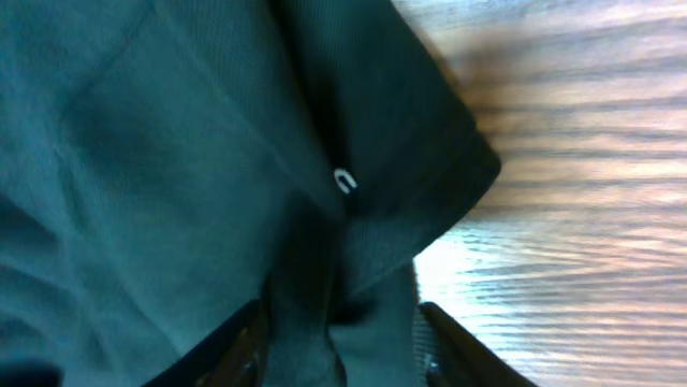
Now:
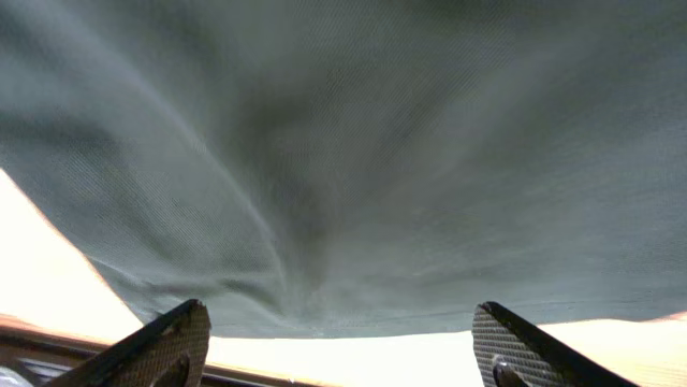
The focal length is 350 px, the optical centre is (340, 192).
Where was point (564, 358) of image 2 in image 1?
on the gripper
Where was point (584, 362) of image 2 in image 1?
on the gripper
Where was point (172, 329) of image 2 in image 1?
on the gripper
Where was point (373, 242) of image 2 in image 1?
out of view
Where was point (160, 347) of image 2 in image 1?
on the gripper
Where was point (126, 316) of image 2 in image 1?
out of view
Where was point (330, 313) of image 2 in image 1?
out of view
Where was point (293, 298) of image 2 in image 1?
out of view
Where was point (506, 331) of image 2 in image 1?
on the gripper
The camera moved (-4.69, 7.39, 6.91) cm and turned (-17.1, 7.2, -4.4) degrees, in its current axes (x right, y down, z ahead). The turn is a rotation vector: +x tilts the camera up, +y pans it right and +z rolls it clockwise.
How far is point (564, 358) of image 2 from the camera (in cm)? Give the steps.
In image 1: it moves with the camera, so can't triangulate
Depth ≈ 6.2 cm
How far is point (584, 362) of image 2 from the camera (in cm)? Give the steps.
In image 1: it moves with the camera, so can't triangulate
Depth ≈ 6.1 cm
